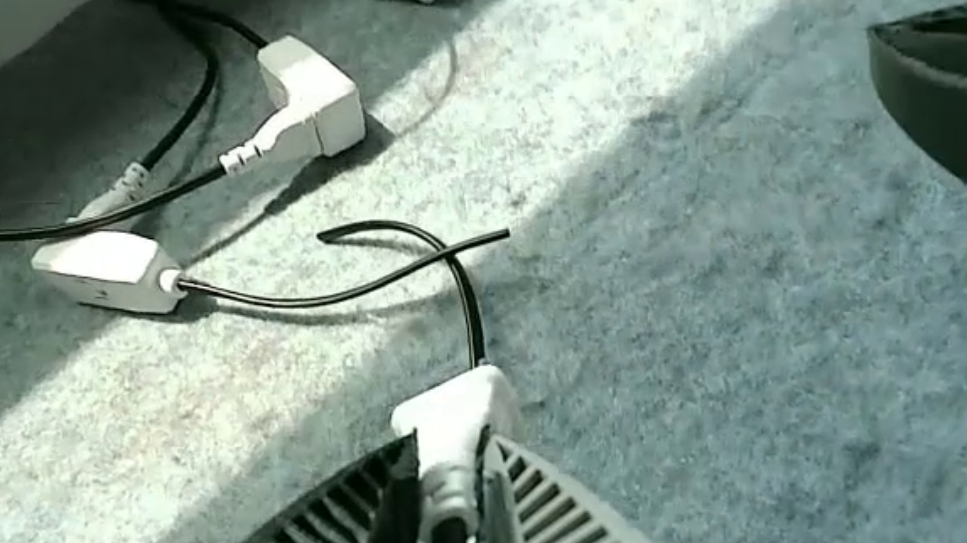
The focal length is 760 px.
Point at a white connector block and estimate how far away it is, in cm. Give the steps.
Position in the image: (110, 270)
Endpoints: (32, 258), (174, 278)
Size in the image = √((174 − 32)² + (278 − 258)²) = 143 px
Real size ≈ 5.5 cm
Depth = focal length × real size ÷ size in the image = 760 × 5.5 ÷ 143 = 29.2 cm
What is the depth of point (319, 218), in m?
0.31
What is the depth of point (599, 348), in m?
0.26
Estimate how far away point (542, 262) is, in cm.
27.6
